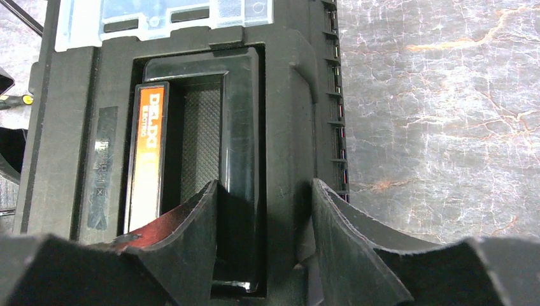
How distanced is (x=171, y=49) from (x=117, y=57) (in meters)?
0.034

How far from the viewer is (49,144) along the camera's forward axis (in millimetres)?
157

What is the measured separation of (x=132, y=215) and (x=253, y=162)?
70 millimetres

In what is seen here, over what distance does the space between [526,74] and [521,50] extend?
0.090 feet

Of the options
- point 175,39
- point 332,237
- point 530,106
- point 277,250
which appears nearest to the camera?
point 332,237

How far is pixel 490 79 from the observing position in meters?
0.293

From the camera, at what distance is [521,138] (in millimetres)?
278

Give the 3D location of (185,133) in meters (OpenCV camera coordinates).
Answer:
(-0.046, -0.011, 0.151)

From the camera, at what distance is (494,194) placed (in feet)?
0.908

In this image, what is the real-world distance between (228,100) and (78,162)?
0.092m

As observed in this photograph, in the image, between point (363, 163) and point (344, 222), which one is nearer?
point (344, 222)

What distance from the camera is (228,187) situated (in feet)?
0.435

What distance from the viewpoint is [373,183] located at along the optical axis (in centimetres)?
30.9

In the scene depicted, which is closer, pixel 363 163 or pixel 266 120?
pixel 266 120

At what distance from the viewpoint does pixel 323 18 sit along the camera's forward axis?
7.16 inches

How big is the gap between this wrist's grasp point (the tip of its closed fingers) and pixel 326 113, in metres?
0.062

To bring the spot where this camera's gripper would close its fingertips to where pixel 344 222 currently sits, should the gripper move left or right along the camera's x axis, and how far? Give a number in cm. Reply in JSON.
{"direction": "right", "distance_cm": 2.4}

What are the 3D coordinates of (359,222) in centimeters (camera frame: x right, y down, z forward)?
(2.9, 2.2, 8.8)

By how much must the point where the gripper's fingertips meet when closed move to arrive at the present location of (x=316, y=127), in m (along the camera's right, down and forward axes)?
(0.028, -0.033, 0.010)

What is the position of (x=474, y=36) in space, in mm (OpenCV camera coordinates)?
(230, -132, 304)

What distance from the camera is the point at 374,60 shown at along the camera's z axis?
0.329 metres

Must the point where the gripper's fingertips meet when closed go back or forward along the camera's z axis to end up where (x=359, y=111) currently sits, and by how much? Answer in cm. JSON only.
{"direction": "forward", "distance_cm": 17.5}

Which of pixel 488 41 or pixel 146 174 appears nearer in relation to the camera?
pixel 146 174

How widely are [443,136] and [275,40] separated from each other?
9.74 inches

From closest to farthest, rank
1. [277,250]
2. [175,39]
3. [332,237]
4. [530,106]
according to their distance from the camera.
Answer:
[332,237]
[277,250]
[175,39]
[530,106]

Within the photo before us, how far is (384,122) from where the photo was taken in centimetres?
31.6

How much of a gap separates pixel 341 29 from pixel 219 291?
13.81 inches
